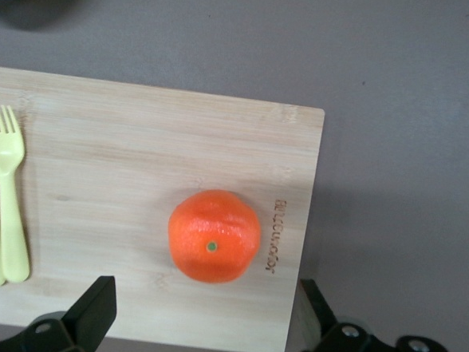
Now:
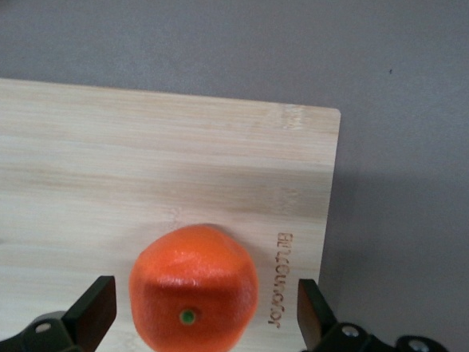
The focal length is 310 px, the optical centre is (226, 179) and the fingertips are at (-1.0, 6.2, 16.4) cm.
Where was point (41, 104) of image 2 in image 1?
[104, 96]
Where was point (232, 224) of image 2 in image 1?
[241, 192]
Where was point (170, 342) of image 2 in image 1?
[196, 266]
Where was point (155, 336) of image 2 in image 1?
[187, 261]
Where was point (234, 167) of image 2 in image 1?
[245, 149]
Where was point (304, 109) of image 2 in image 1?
[298, 108]
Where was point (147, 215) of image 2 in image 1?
[179, 183]
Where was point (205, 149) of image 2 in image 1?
[224, 135]
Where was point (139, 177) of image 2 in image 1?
[174, 154]
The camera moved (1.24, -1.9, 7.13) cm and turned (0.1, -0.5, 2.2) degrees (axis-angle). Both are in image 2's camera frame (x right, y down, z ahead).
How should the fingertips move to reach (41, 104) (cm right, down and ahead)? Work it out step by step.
In image 1: (104, 96)
Lens distortion: small
With the camera's turn undone = (104, 96) rotated by (-0.1, 0.5, -2.2) degrees = (104, 102)
Shift in x = 104 − 41 = 63 px
Pixels from centre = 104 − 226 = -122 px
Depth = (focal length × move right − pixels from centre × move ahead) ÷ shift = (310 × 1.24 − (-122) × 7.13) ÷ 63 = (384.4 − (-869.86)) ÷ 63 = 1254.26 ÷ 63 = 19.9 cm
Right of the camera ≈ -12.1 cm
Down from the camera ≈ -4.8 cm
Offset = (right, down, depth) − fingertips = (-12.1, -4.8, 19.9) − (-1.0, 6.2, 16.4) = (-11.1, -11.0, 3.5) cm
Between the fingers? no
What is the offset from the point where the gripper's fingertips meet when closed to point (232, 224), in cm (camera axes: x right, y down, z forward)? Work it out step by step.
In image 1: (241, 192)
Lens distortion: small
With the camera's turn undone = (241, 192) rotated by (-0.1, 0.5, -2.2) degrees = (244, 192)
Shift in y = 192 − 224 = -32 px
Pixels from centre = 192 − 179 = 13 px
Depth = (focal length × move down − pixels from centre × move ahead) ÷ shift = (310 × (-1.9) − 13 × 7.13) ÷ (-32) = (-589 − 92.69) ÷ (-32) = -681.69 ÷ (-32) = 21.3 cm
Right of the camera = (x − centre x) × depth ÷ focal length = (232 − 226) × 21.3 ÷ 310 = 0.4 cm
Down from the camera = (y − centre y) × depth ÷ focal length = (224 − 179) × 21.3 ÷ 310 = 3.1 cm
Offset = (right, down, depth) − fingertips = (0.4, 3.1, 21.3) − (-1.0, 6.2, 16.4) = (1.4, -3.1, 4.9) cm
Between the fingers? no
